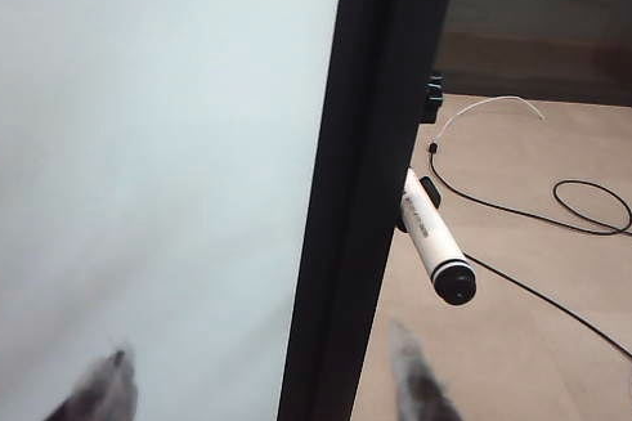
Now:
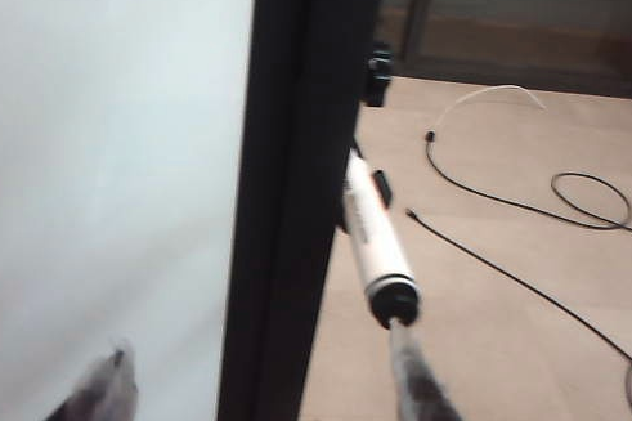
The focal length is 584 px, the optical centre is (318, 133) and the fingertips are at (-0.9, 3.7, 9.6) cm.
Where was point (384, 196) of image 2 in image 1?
[433, 198]
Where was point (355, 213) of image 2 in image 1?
[414, 212]
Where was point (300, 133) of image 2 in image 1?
[370, 146]
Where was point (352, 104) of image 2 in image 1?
[414, 122]
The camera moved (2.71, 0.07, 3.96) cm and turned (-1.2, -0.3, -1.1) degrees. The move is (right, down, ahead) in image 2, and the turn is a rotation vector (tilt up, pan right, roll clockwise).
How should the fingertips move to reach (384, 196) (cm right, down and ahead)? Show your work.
Same point in image 1: (433, 198)
Lens distortion: small
Corrected for the turn = (433, 198) rotated by (1.2, 0.3, 1.1) degrees = (435, 188)
Parallax in x = 435 - 384 = 51 px
Pixels from centre = 435 - 318 = 117 px
Depth = (focal length · move right - pixels from centre · move ahead) / parallax = (584 · 2.71 - 117 · 3.96) / 51 = (1582.64 - 463.32) / 51 = 1119.32 / 51 = 21.9 cm
Right of the camera = (x - centre x) · depth / focal length = (384 - 318) · 21.9 / 584 = 2.5 cm
Down from the camera = (y - centre y) · depth / focal length = (196 - 133) · 21.9 / 584 = 2.4 cm
Offset = (right, down, depth) - fingertips = (2.5, 2.4, 21.9) - (-0.9, 3.7, 9.6) = (3.4, -1.3, 12.3) cm
Between the fingers? no
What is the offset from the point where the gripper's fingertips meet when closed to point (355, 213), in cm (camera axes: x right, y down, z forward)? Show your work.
Same point in image 1: (414, 212)
Lens distortion: small
Corrected for the turn = (414, 212) rotated by (1.2, 0.3, 1.1) degrees = (415, 201)
Parallax in x = 415 - 355 = 60 px
Pixels from centre = 415 - 318 = 97 px
Depth = (focal length · move right - pixels from centre · move ahead) / parallax = (584 · 2.71 - 97 · 3.96) / 60 = (1582.64 - 384.12) / 60 = 1198.52 / 60 = 20.0 cm
Right of the camera = (x - centre x) · depth / focal length = (355 - 318) · 20.0 / 584 = 1.3 cm
Down from the camera = (y - centre y) · depth / focal length = (213 - 133) · 20.0 / 584 = 2.7 cm
Offset = (right, down, depth) - fingertips = (1.3, 2.7, 20.0) - (-0.9, 3.7, 9.6) = (2.2, -1.0, 10.4) cm
Between the fingers? no
